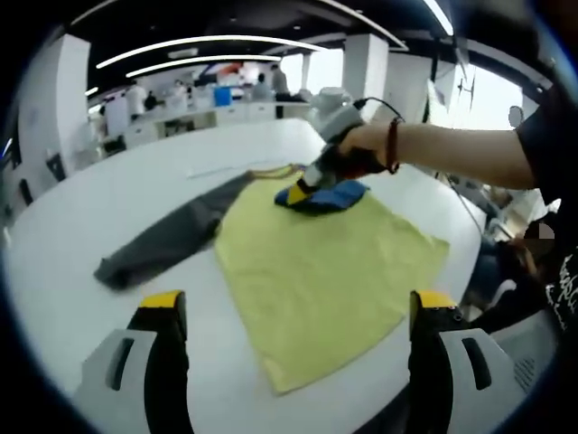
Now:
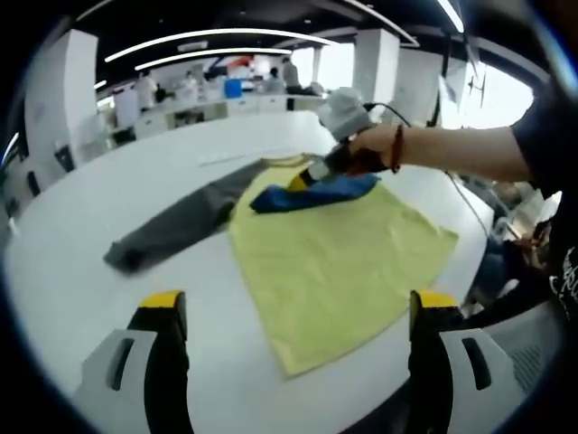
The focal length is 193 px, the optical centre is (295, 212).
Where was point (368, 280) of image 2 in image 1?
[357, 295]
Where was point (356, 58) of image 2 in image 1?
[345, 63]
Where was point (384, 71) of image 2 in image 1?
[373, 77]
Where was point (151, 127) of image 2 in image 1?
[141, 135]
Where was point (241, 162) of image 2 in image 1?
[228, 174]
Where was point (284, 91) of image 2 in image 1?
[273, 99]
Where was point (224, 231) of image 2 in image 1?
[210, 247]
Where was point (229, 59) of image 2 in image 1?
[219, 66]
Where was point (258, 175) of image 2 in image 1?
[245, 188]
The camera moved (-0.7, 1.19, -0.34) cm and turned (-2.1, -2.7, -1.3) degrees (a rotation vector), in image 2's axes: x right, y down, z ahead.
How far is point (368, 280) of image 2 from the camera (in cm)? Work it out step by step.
Match in image 1: (357, 295)
Lens distortion: too large to triangulate
Estimated depth ~ 22.0 cm
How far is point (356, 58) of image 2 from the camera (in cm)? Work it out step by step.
Match in image 1: (345, 63)
Lens distortion: too large to triangulate
Estimated depth ~ 338.0 cm
